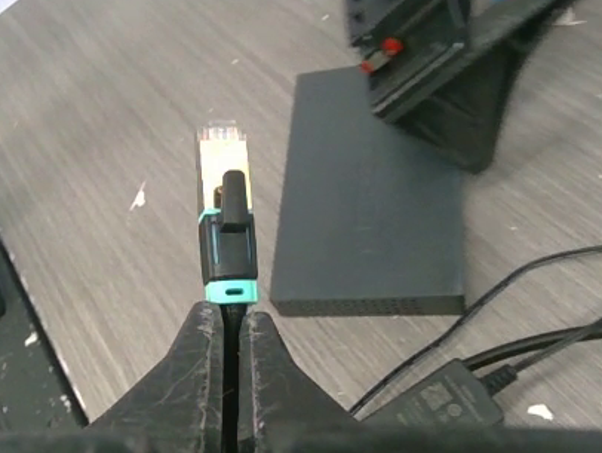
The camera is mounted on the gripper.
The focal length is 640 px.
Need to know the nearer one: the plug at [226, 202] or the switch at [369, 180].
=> the plug
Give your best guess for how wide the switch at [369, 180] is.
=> approx. 10cm
